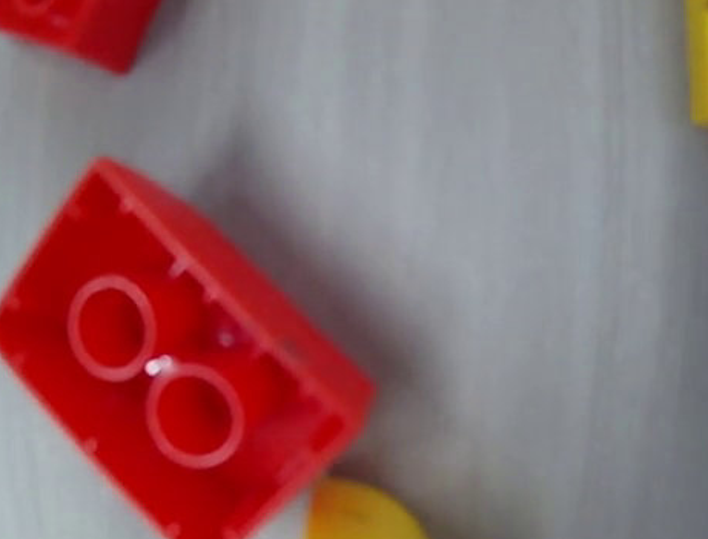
the surface at (x=547, y=255) depth value: 92 millimetres
depth to the surface at (x=478, y=423): 95 millimetres
measured distance the surface at (x=240, y=505) to the surface at (x=443, y=415): 33 millimetres
3D distance between the surface at (x=304, y=19) and the surface at (x=340, y=160): 24 millimetres
estimated depth of the surface at (x=240, y=505): 85 millimetres
